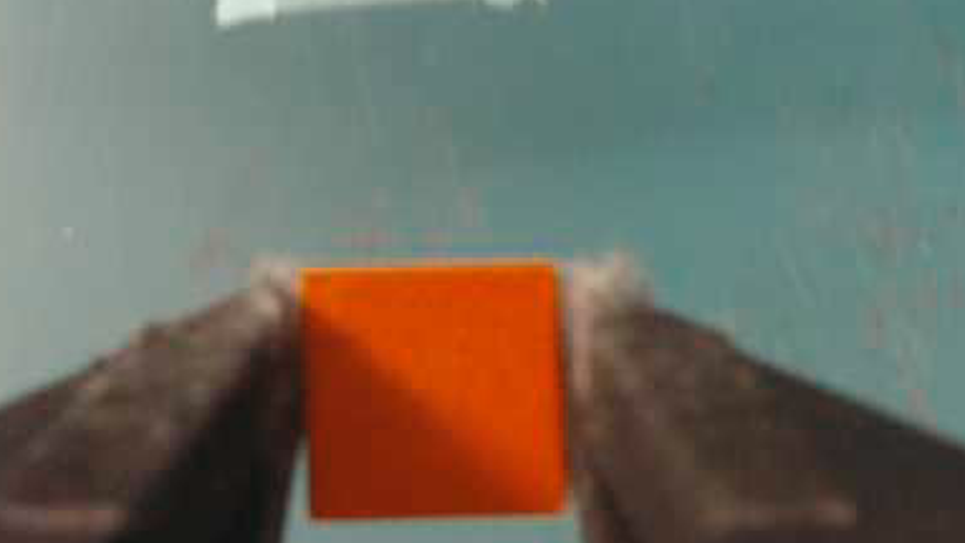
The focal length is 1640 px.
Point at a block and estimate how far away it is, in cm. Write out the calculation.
Position in the image: (430, 387)
Edge pixels: (430, 266), (441, 518)
Size in the image = sqrt((441 - 430)**2 + (518 - 266)**2) = 252 px
True size ~ 2.4 cm
Depth = focal length * true size / size in the image = 1640 * 2.4 / 252 = 15.6 cm
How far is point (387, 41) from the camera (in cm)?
31.5
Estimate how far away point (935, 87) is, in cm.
30.9
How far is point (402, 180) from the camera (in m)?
0.310
